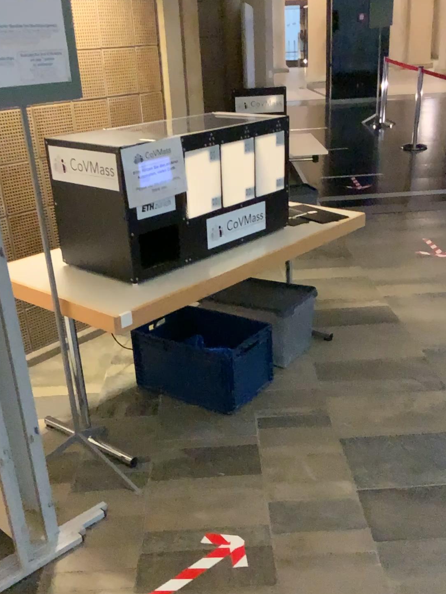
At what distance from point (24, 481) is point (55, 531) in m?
0.20

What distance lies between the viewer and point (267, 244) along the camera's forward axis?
295 centimetres

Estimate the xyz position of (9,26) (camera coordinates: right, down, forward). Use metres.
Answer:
(-0.66, -0.83, 2.06)

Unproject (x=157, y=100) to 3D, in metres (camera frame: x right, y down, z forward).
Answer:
(-0.40, -1.19, 4.03)

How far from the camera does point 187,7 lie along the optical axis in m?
4.04

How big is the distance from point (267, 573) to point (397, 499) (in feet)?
1.95

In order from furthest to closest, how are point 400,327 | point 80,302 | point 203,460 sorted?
point 400,327, point 203,460, point 80,302

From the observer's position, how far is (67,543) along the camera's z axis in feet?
7.21

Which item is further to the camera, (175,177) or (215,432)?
(215,432)

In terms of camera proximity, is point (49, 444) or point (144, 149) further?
point (49, 444)

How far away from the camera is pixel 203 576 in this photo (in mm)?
2043

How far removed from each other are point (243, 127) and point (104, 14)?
1279mm

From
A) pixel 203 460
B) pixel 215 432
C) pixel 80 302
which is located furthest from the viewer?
pixel 215 432

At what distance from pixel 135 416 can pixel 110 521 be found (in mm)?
707

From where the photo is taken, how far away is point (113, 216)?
96.6 inches

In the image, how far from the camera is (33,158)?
127 inches

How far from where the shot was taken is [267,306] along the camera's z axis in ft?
11.0

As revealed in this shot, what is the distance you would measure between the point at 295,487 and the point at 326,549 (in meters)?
0.35

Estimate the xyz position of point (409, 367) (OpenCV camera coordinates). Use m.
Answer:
(0.95, 0.36, 3.31)

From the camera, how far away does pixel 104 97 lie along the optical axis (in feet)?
12.1

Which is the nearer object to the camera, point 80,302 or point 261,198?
point 80,302

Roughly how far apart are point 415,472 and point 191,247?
127cm

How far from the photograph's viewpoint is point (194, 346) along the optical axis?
10.1ft
